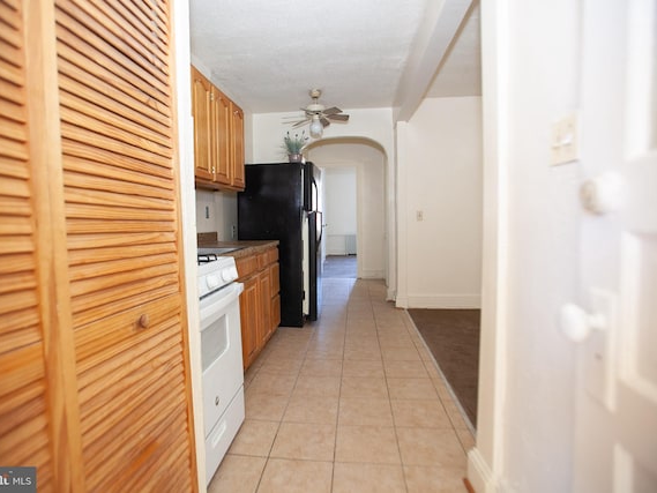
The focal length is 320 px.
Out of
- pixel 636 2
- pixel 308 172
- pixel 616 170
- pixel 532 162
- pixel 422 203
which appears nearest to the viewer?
pixel 636 2

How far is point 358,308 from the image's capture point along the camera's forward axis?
392 cm

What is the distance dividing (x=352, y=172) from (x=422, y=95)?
6.26 meters

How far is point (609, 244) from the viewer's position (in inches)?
23.5

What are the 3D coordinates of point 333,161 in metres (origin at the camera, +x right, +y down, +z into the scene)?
(0.08, -1.60, 5.98)

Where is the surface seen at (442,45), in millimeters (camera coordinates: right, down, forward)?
(720, -1268, 2019)

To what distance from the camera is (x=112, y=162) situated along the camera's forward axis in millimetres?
703

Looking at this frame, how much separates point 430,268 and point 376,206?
8.05 ft

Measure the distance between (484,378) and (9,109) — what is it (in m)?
1.44

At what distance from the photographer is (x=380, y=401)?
1.87m

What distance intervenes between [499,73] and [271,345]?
247 cm

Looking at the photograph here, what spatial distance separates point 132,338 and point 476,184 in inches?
150

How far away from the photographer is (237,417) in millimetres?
1560

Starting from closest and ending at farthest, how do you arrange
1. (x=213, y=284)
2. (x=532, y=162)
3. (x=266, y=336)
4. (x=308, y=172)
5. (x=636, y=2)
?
(x=636, y=2), (x=532, y=162), (x=213, y=284), (x=266, y=336), (x=308, y=172)

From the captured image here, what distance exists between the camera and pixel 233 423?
59.6 inches

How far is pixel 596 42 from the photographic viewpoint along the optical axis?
1.96 ft

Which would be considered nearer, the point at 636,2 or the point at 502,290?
the point at 636,2

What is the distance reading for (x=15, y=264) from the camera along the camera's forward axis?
49cm

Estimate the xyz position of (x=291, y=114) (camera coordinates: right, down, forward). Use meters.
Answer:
(-0.45, -1.61, 3.89)

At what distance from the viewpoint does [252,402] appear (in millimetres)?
1877

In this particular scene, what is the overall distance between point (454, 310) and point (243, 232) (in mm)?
2561

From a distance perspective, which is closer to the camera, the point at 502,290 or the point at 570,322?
the point at 570,322

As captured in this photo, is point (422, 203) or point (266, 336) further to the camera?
point (422, 203)
